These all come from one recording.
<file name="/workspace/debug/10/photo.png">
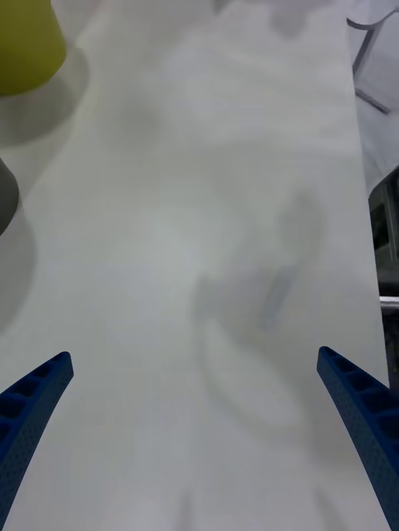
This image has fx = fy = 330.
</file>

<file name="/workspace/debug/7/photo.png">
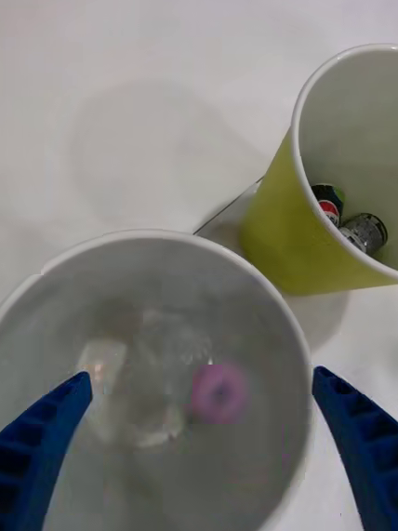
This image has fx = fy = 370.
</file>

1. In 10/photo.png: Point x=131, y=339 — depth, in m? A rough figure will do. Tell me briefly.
Close to 0.35 m.
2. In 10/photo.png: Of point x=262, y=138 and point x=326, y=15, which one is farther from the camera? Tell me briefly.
The farther one is point x=326, y=15.
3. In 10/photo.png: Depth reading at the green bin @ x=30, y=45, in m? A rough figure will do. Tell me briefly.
That's 0.44 m.
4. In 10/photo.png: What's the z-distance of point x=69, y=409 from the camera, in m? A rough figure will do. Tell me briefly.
It's 0.33 m away.
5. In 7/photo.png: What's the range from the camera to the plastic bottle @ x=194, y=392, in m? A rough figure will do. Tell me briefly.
About 0.37 m.
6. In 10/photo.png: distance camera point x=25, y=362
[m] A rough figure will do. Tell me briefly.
Approximately 0.35 m.
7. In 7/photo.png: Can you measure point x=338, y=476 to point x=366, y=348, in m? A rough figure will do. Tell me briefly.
The distance is about 0.17 m.
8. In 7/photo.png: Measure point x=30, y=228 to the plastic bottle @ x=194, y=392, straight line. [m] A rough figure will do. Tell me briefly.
My estimate is 0.27 m.
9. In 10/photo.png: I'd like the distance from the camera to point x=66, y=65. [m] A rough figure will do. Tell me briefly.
The camera is 0.49 m from point x=66, y=65.
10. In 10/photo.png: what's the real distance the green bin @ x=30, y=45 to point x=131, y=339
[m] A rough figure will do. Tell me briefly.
Looks like 0.42 m.
